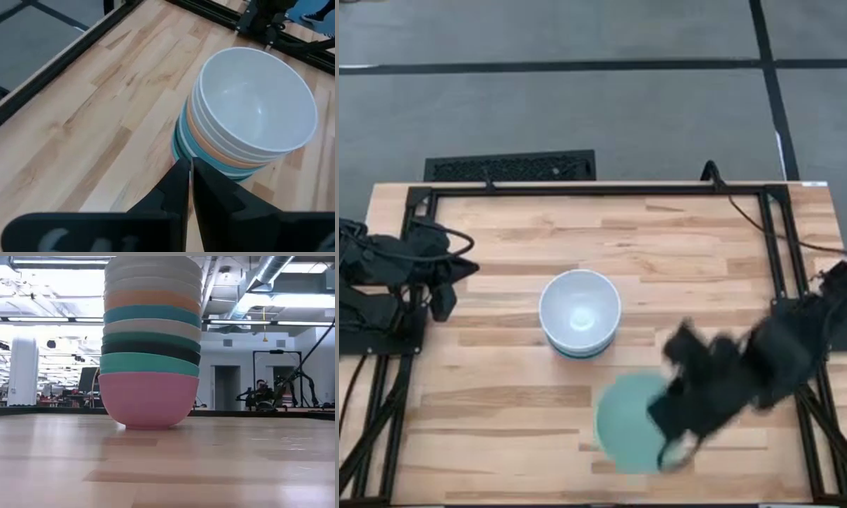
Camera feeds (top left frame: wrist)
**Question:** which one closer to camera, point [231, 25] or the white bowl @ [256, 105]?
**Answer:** I'd say the white bowl @ [256, 105].

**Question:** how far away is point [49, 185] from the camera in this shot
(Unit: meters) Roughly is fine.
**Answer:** Roughly 0.39 meters from the viewpoint.

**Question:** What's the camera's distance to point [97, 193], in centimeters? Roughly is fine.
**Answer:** Maybe 40 centimeters.

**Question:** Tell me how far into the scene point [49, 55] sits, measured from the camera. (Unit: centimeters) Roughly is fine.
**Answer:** It's roughly 169 centimeters from the lens.

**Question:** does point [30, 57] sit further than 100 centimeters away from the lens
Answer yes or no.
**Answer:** Yes

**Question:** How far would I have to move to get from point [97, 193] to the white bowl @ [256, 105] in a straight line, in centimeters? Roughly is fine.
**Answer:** ~30 centimeters

